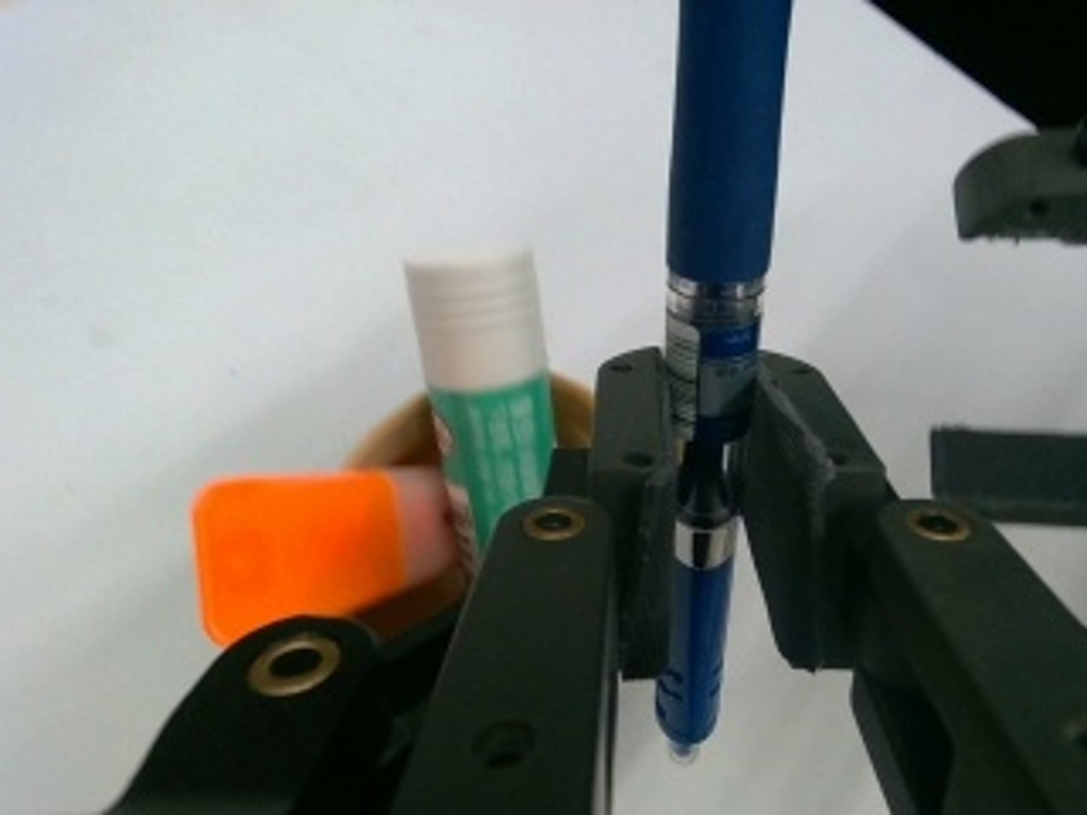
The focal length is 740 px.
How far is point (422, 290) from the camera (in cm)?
14.1
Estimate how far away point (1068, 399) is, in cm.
32.9
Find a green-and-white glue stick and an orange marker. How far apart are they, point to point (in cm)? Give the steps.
Green-and-white glue stick: at (487, 385), depth: about 14.4 cm
Orange marker: at (297, 548), depth: about 10.5 cm
Offset in the image plane: about 3.1 cm
Depth offset = 14.4 - 10.5 = 3.9 cm
Straight-line distance = sqrt(offset in the image plane^2 + depth offset^2) = sqrt(3.1^2 + 3.9^2) = 5.0 cm
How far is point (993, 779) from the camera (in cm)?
5.1
